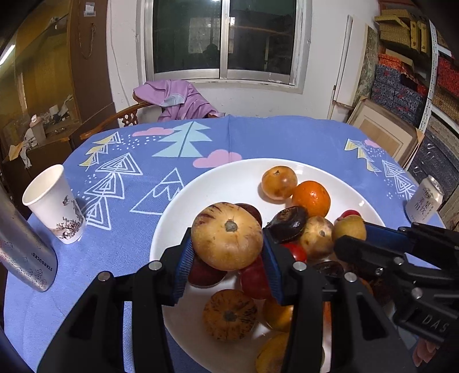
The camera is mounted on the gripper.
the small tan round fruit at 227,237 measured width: 0.05 m
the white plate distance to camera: 0.22 m
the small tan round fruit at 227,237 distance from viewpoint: 0.10 m
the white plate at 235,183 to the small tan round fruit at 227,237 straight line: 0.13 m
